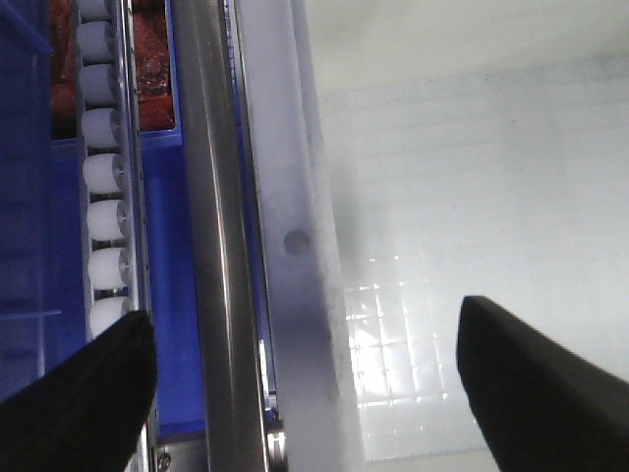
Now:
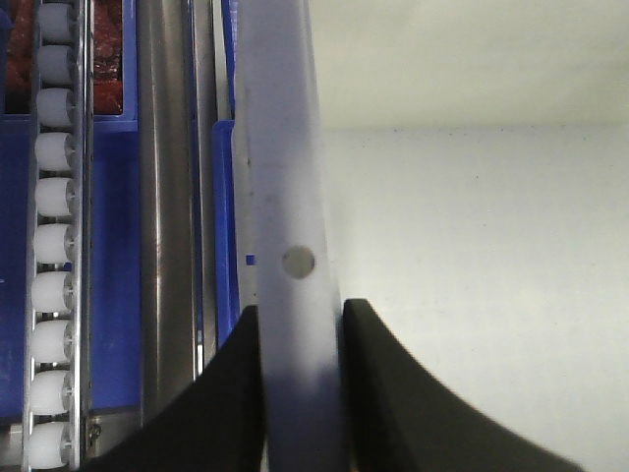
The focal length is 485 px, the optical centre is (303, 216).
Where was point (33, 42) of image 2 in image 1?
[75, 64]
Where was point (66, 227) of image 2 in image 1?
[120, 251]
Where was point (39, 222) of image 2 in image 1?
[94, 248]
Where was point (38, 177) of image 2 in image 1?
[89, 201]
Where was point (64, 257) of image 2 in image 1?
[119, 281]
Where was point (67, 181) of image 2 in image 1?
[117, 203]
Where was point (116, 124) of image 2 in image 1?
[167, 138]
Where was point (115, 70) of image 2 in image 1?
[165, 84]
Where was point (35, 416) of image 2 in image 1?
hidden
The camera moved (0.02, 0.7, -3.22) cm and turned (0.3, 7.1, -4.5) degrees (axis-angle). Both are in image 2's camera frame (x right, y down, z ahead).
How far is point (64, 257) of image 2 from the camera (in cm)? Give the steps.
Same point in image 1: (119, 281)
Lens distortion: small
With the camera's turn undone = (119, 281) rotated by (-0.3, -7.1, 4.5) degrees = (41, 269)
Disparity in x = 41 - 64 = -23 px
Pixels from centre = 41 - 303 = -262 px
Depth = (focal length * move right - pixels from centre * move ahead) / disparity = (485 * 0.02 - (-262) * (-3.22)) / (-23) = (9.7 - 843.64) / (-23) = -833.94 / (-23) = 36.3 cm
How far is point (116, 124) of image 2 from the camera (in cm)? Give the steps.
Same point in image 1: (167, 138)
Lens distortion: small
With the camera's turn undone = (167, 138) rotated by (-0.3, -7.1, 4.5) degrees = (107, 124)
Disparity in x = 107 - 116 = -9 px, too small to triangulate
Estimated depth ≈ 76.9 cm
